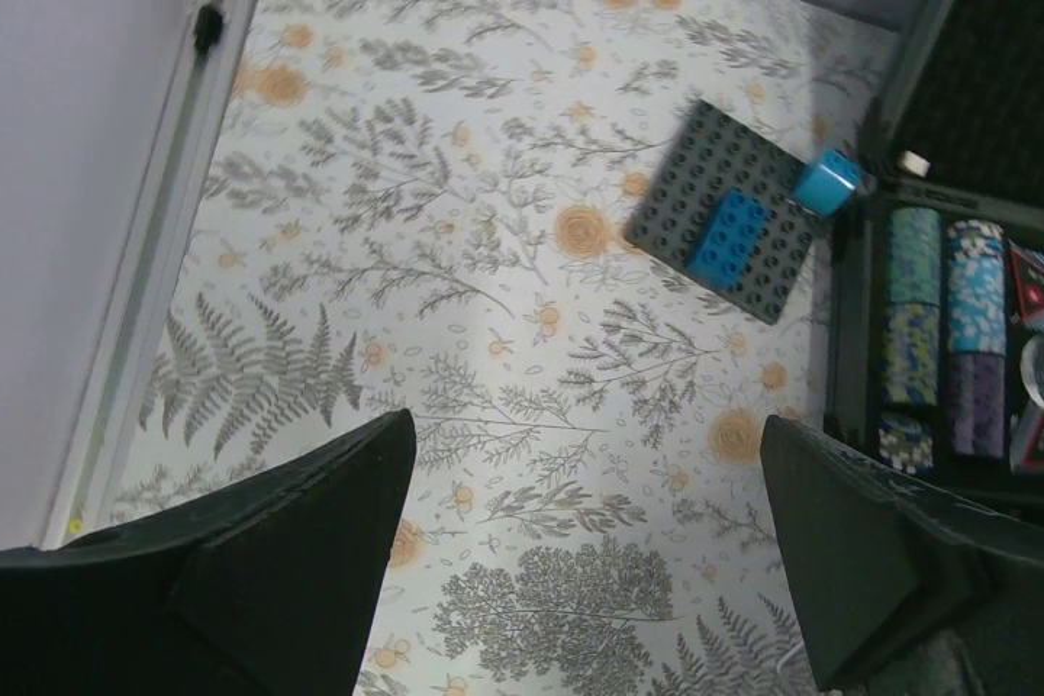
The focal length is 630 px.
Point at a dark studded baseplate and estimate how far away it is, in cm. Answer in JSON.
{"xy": [721, 158], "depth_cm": 46.5}
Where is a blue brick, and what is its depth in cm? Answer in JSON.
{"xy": [828, 181], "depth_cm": 45.3}
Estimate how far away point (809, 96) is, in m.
0.502
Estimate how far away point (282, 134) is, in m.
0.409
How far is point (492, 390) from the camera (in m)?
0.414
